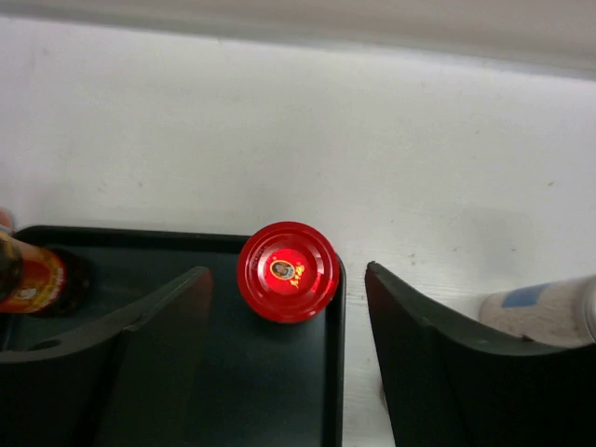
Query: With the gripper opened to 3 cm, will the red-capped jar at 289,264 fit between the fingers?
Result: no
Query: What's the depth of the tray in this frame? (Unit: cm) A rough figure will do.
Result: 34
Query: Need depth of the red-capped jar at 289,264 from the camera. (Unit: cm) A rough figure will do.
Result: 23
